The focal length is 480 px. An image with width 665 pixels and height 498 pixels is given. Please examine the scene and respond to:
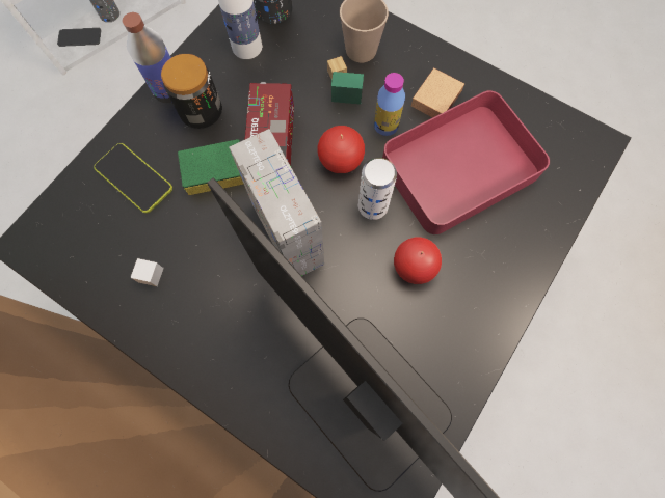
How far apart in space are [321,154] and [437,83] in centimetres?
27.3

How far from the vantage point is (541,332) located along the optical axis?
141.1 cm

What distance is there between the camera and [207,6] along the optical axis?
179.0 cm

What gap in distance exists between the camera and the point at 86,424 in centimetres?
60.2

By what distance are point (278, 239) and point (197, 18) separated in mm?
1493

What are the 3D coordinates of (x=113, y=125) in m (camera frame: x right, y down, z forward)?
(-0.413, -0.234, 0.905)

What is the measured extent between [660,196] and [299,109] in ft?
4.222

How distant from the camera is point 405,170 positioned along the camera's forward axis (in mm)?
869

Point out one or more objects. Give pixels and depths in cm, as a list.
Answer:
- box [436,93]: 89.2 cm
- jar [191,90]: 79.8 cm
- cube [147,272]: 78.1 cm

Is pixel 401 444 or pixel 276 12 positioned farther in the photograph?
pixel 276 12

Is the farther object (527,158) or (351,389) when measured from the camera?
(527,158)

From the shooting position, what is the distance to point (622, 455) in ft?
4.289

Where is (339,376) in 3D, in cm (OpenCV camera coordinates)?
(1.1, 20.0, 75.2)

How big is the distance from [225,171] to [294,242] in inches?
10.36

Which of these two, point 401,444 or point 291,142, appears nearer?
point 401,444

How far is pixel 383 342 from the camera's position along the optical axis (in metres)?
0.767

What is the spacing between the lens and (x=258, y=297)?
0.801 m

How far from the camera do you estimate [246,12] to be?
0.847 m
